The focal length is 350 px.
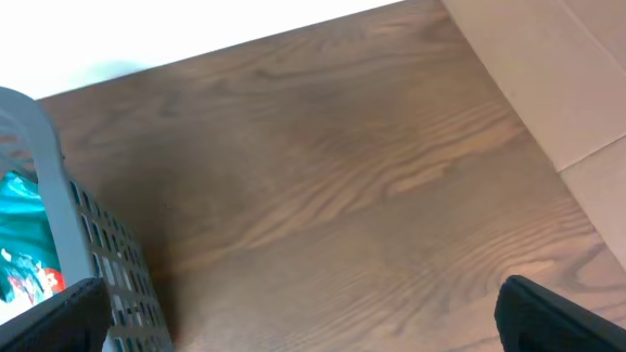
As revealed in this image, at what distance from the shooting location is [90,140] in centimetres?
54.7

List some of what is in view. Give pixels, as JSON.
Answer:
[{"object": "basket", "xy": [115, 278]}]

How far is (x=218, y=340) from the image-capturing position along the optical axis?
0.452 metres

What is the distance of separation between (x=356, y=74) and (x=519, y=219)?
35.1cm

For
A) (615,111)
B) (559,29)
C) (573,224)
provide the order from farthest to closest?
(573,224)
(559,29)
(615,111)

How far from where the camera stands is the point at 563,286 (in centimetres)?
50.3

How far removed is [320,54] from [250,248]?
1.188 feet

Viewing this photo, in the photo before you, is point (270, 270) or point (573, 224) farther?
point (573, 224)

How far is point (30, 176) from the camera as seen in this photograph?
0.280 metres

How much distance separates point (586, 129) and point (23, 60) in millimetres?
817

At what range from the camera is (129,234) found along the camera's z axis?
17.49 inches

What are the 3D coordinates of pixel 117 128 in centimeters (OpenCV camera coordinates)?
(-31.3, -7.7, 55.7)

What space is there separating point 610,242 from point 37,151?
2.310ft

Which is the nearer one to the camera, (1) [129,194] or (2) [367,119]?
(1) [129,194]

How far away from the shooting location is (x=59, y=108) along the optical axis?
1.853ft

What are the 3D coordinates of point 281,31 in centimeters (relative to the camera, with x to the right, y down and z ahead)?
(-5.8, -26.5, 64.6)

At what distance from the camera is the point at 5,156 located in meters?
0.307

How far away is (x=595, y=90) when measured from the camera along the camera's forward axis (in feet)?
1.562
